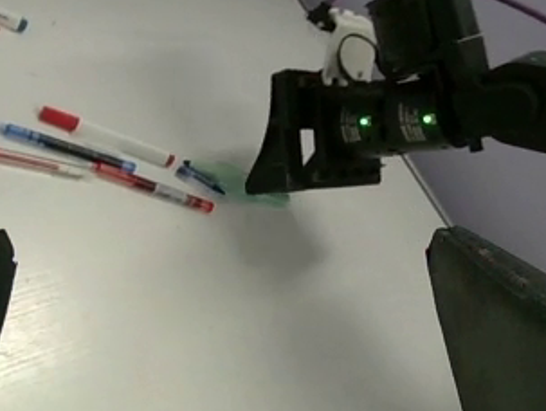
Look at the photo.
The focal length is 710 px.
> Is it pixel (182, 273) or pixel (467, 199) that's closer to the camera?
pixel (182, 273)
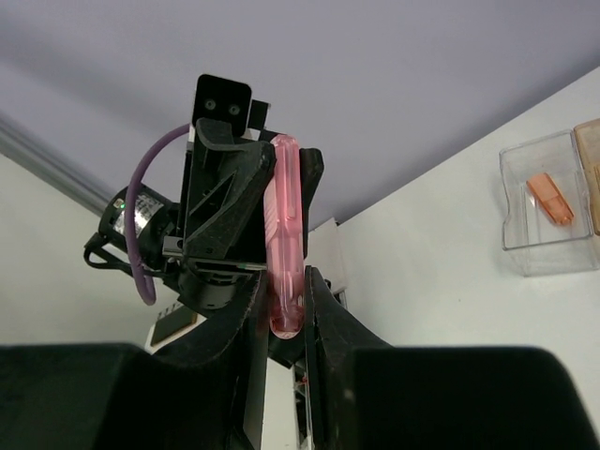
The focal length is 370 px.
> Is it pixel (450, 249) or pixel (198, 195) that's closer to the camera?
pixel (198, 195)
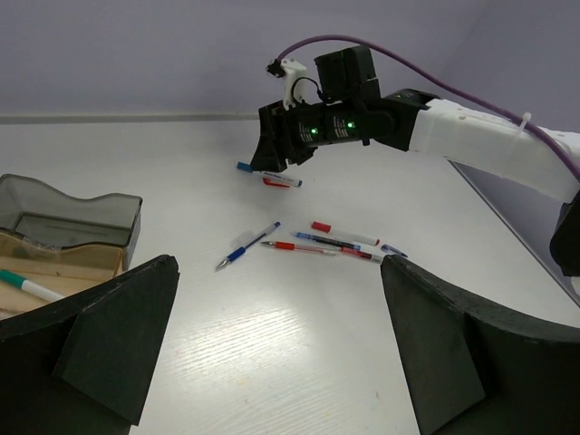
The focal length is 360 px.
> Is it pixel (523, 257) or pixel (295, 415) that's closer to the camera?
pixel (295, 415)
